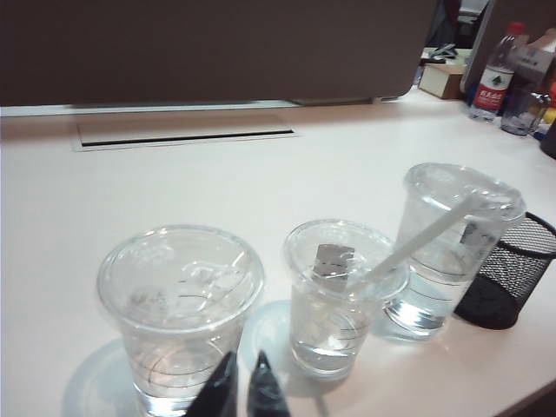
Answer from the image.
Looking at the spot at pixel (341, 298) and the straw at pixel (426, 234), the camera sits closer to the spot at pixel (341, 298).
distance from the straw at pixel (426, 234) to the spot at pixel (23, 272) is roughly 0.37 m
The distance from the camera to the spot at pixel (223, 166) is 0.63 m.
